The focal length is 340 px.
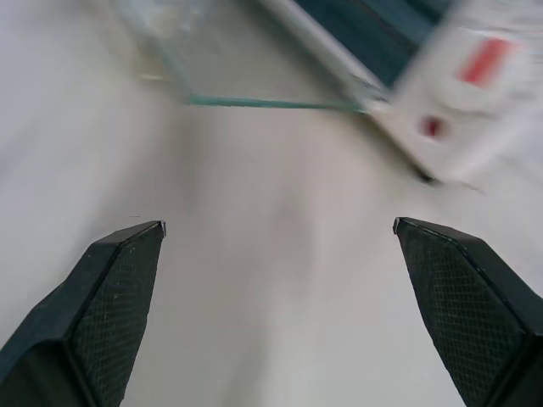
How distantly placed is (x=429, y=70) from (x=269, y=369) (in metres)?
0.186

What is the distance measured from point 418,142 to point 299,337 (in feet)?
0.461

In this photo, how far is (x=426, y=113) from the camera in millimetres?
202

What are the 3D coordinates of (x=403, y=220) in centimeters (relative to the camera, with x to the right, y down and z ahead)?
(4.1, 0.5, 10.0)

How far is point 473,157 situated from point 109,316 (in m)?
0.208

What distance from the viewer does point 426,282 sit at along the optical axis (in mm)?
85

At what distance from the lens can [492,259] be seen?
0.227ft

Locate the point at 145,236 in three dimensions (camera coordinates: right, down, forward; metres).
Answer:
(-0.032, 0.009, 0.088)

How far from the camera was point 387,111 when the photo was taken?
8.68 inches

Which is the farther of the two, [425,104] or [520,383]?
[425,104]

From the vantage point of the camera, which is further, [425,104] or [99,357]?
[425,104]

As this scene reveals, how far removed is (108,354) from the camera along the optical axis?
66 mm

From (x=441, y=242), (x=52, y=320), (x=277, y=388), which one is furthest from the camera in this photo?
(x=277, y=388)

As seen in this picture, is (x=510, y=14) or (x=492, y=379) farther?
(x=510, y=14)

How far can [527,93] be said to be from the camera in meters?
0.164

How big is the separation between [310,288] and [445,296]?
0.304ft

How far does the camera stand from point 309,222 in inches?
7.51

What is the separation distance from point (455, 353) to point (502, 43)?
0.166 metres

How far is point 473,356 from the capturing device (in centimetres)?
6.7

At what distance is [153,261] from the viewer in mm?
94

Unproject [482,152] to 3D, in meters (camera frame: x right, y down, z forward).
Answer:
(0.128, -0.031, 0.196)

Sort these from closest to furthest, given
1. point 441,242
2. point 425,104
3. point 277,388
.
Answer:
1. point 441,242
2. point 277,388
3. point 425,104

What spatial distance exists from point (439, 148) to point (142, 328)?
0.191m
